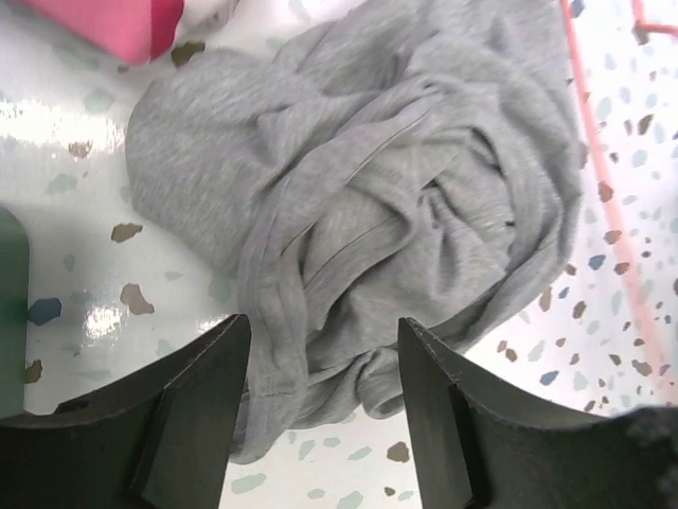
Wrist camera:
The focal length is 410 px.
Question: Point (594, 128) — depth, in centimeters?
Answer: 31.8

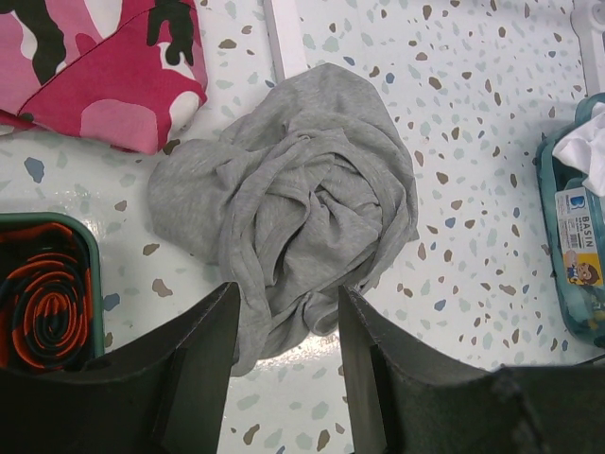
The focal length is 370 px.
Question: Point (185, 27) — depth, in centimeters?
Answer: 31.8

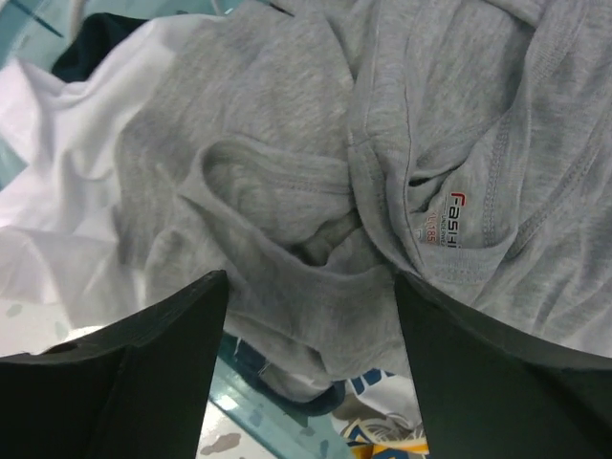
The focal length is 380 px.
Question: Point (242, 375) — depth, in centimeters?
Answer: 18.8

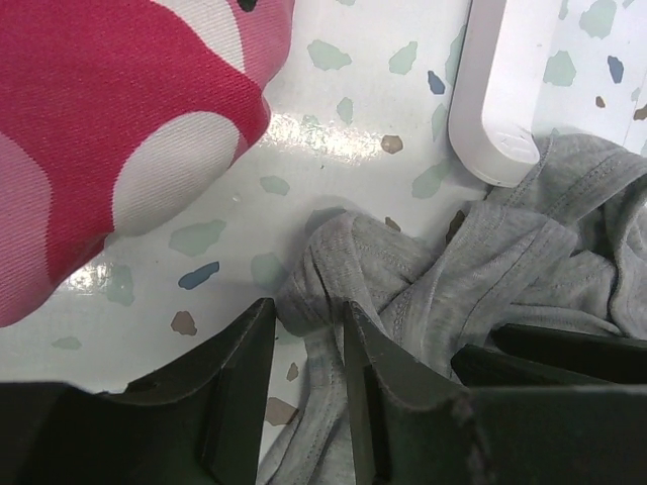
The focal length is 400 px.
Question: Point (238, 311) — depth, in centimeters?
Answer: 15.6

